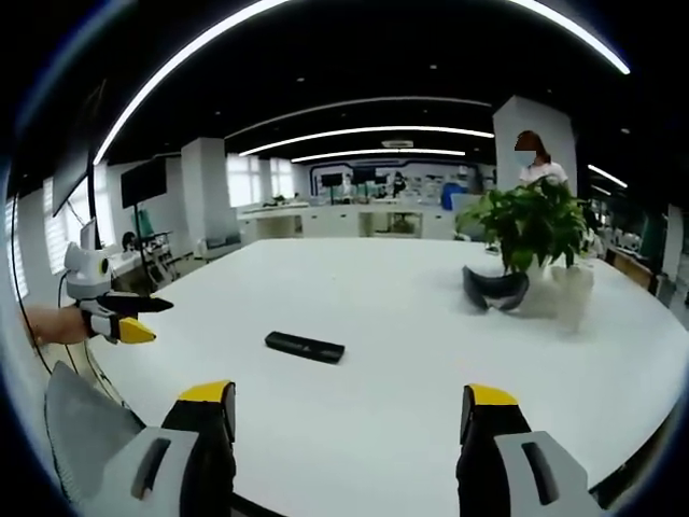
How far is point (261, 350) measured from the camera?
393 mm

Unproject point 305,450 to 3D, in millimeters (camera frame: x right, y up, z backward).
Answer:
(-49, -214, -210)

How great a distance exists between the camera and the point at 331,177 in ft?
14.031

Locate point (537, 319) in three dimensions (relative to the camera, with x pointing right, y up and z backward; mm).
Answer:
(458, -110, -391)

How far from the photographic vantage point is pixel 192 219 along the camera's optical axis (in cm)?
257.9

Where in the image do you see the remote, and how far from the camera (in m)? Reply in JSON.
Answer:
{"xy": [305, 346], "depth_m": 0.384}

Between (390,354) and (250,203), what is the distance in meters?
4.558

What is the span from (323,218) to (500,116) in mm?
2670

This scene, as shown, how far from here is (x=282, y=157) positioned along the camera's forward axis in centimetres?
448.9

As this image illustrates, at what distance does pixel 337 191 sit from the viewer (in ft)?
14.565

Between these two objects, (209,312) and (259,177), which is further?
(259,177)

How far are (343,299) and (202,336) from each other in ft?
1.164

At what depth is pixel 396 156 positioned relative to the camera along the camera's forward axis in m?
4.310

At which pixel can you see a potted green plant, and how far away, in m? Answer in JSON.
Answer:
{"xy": [528, 232], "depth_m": 0.370}

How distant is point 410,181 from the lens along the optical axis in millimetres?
4332

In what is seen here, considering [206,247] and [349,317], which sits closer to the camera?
[349,317]

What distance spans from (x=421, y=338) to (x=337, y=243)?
735 mm

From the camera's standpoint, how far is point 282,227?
3135mm

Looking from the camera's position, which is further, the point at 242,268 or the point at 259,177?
the point at 259,177
